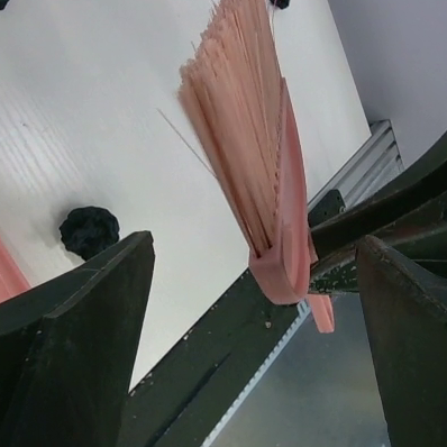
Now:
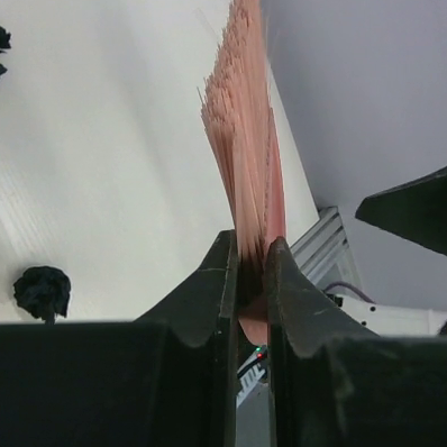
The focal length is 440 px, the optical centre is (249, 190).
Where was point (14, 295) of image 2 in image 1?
[61, 239]
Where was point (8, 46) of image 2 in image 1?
out of view
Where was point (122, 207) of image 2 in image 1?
[164, 136]
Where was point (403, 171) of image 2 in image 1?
out of view
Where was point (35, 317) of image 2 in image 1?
[85, 260]
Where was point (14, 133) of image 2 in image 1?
[37, 59]
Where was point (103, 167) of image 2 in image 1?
[140, 93]
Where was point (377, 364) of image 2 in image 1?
on the gripper
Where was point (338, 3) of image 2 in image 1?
out of view
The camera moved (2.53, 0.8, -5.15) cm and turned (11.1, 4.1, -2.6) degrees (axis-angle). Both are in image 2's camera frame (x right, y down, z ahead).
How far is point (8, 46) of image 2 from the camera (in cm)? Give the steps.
Same point in image 1: out of view, so can't triangulate
Depth ≈ 41.8 cm
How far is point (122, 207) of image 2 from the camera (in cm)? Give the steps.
Same point in image 1: (164, 136)
Lens distortion: small
Without the rotation = (164, 136) rotated by (-11.1, -4.1, 2.6) degrees = (132, 217)
Parallax in x = 132 − 122 = 10 px
Pixels from centre = 132 − 249 = -117 px
Depth = (focal length × move right − pixels from centre × move ahead) ÷ parallax = (440 × 2.53 − (-117) × (-5.15)) ÷ 10 = (1113.2 − 602.55) ÷ 10 = 510.65 ÷ 10 = 51.1 cm
